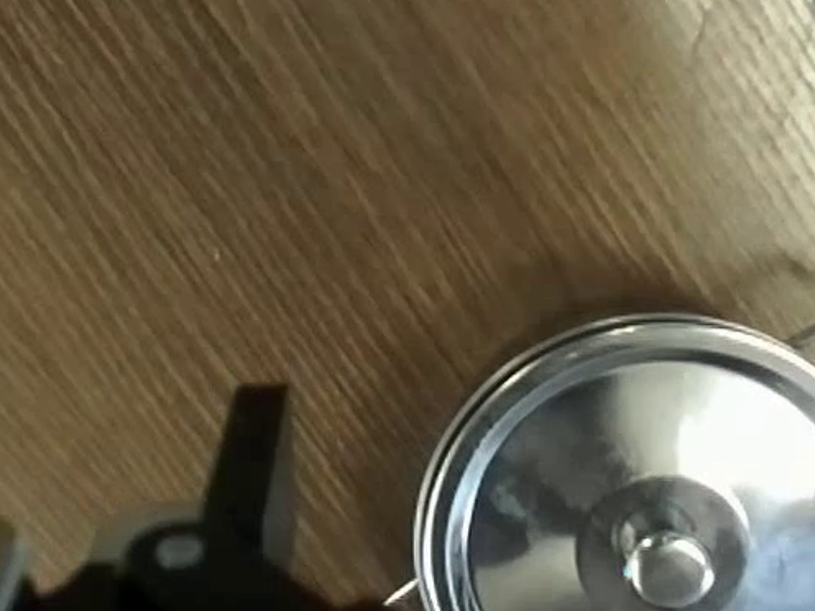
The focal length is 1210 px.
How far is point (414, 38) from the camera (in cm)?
26.0
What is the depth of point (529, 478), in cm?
25.9
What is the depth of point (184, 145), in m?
0.266
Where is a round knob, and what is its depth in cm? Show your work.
Location: (664, 564)
Opposite edges: (625, 570), (712, 570)
Apparent span = 712 − 625 = 87 px
Actual span ≈ 1.8 cm
Distance = focal length × actual span ÷ apparent span = 1210 × 1.8 ÷ 87 = 25.0 cm
